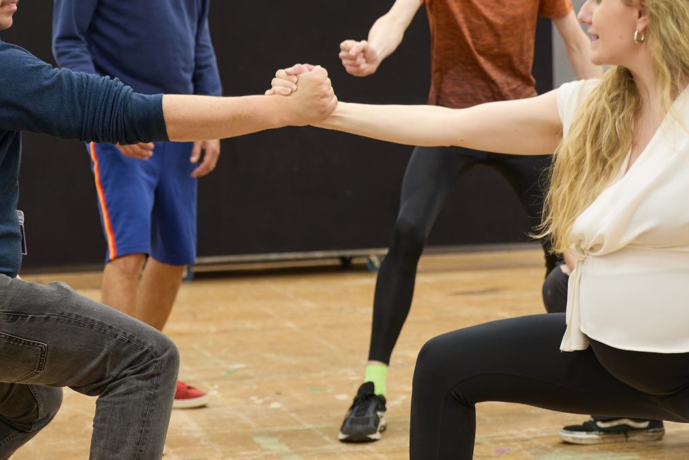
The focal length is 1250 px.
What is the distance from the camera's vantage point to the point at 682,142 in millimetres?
2306

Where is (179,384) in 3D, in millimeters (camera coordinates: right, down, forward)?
(-567, 529, 4318)

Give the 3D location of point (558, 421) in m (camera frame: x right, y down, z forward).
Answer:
(0.68, 0.61, 4.04)

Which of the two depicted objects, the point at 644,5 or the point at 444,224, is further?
the point at 444,224

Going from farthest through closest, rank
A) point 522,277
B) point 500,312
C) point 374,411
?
point 522,277 > point 500,312 > point 374,411

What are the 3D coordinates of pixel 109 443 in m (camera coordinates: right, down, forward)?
(-0.46, 0.42, 2.48)

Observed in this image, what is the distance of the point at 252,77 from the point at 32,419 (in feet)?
14.0

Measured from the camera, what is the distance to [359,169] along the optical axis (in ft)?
23.0

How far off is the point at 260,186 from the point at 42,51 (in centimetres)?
138

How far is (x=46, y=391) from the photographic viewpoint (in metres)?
2.75

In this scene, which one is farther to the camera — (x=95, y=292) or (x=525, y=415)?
(x=95, y=292)

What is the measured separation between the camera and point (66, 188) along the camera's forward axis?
6.82 m

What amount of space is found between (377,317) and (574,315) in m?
1.60

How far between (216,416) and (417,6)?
1.48 metres

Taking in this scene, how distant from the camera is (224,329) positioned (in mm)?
5598

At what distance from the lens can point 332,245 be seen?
699 cm

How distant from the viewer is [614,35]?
2401mm

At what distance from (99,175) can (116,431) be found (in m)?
1.60

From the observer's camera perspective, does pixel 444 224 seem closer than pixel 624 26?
No

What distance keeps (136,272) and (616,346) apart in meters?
1.99

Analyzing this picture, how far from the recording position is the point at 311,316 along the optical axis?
583 cm

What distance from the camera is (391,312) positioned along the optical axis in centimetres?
395

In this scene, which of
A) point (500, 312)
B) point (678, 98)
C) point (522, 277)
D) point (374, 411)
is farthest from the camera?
point (522, 277)
